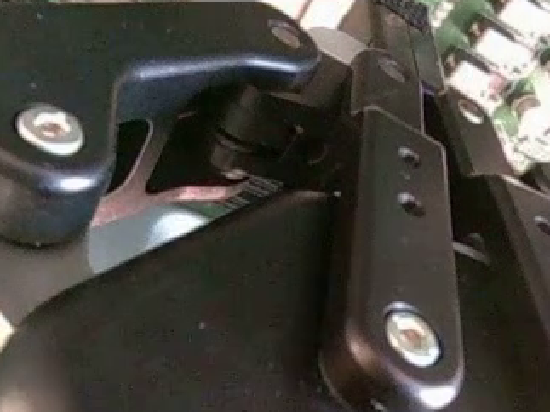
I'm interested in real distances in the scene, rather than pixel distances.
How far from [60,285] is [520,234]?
5.7 centimetres

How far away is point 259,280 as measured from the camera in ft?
0.228

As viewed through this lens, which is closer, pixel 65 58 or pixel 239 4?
pixel 65 58

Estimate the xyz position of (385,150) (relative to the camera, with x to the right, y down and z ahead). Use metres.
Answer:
(0.014, -0.007, 0.089)

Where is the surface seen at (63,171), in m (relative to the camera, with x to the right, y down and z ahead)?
(-0.021, -0.003, 0.068)

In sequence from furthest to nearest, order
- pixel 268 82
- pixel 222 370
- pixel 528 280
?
pixel 268 82 > pixel 528 280 > pixel 222 370

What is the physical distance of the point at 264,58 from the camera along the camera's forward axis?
0.102 meters

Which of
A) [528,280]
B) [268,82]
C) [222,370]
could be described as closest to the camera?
[222,370]

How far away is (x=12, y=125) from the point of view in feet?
0.230

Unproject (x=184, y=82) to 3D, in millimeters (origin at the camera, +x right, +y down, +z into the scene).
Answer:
(-12, -16, 94)

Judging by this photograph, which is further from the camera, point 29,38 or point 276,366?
point 29,38

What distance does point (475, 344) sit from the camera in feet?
0.244

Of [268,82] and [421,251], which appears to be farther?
[268,82]

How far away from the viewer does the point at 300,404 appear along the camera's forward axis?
5.9 centimetres

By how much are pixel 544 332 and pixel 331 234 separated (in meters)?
0.027

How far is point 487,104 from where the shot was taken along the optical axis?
0.194 m

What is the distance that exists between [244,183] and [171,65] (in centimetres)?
2.4

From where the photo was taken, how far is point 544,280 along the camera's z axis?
0.079 m

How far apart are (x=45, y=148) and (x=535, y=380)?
0.057m

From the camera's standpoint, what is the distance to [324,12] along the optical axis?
173 mm

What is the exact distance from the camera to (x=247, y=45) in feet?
0.338
